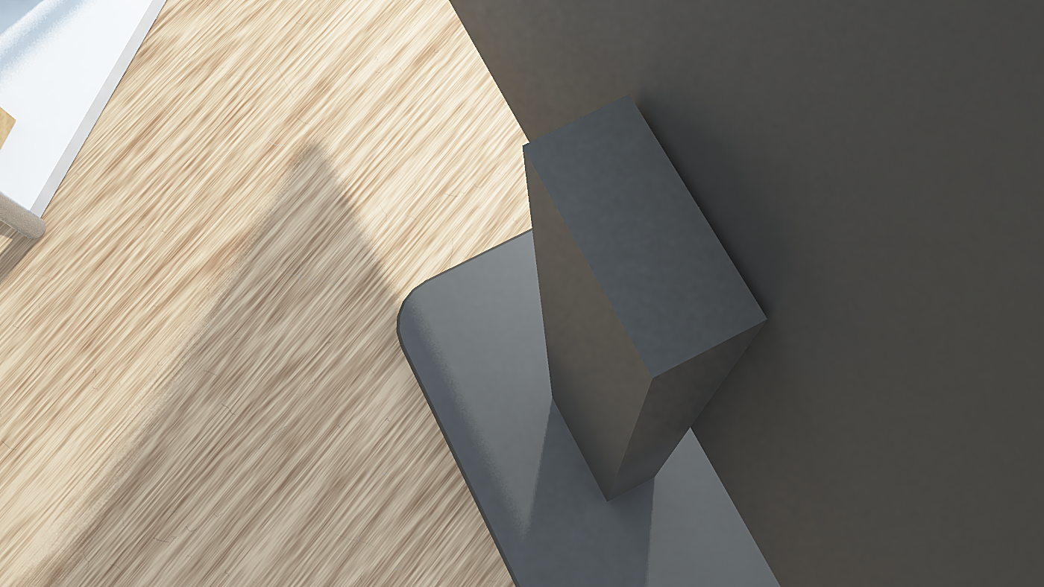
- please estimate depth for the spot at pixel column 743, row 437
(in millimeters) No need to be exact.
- It's about 251 mm away.
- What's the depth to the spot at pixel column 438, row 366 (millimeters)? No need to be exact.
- I'd estimate 460 mm.
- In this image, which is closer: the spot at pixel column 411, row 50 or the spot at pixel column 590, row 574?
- The nearer one is the spot at pixel column 590, row 574.
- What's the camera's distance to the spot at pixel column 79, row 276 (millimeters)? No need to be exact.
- That's 495 mm.
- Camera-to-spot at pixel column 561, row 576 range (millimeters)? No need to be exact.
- 428 mm from the camera.
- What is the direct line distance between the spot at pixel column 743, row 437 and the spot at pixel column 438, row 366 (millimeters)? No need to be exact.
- I get 232 mm.
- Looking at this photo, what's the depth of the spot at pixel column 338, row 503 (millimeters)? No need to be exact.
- Somewhere near 453 mm.
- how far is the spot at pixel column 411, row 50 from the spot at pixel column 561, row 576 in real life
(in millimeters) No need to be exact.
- Roughly 291 mm.
